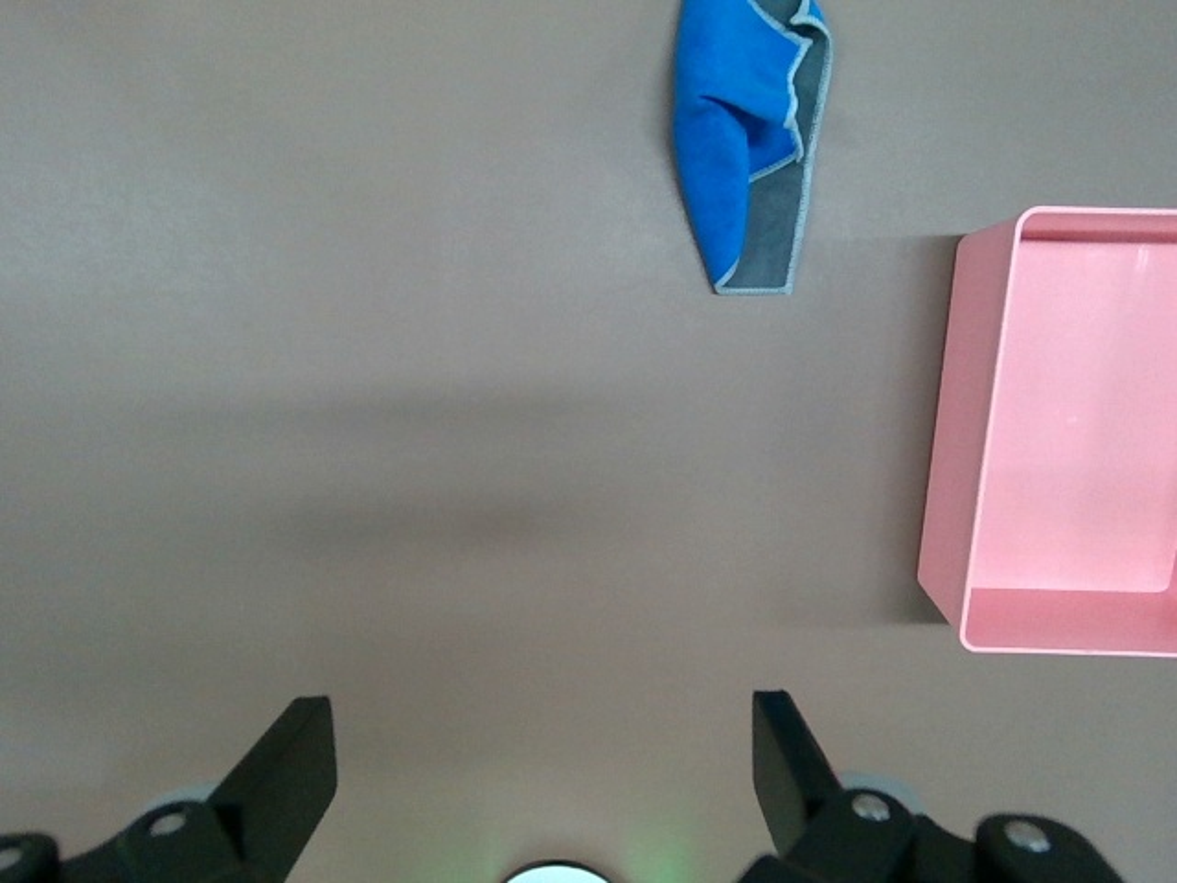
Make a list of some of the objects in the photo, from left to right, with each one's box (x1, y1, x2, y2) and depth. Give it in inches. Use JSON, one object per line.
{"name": "blue cloth", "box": [673, 0, 831, 294], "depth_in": 20.6}
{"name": "pink plastic bin", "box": [920, 208, 1177, 657], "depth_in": 24.0}

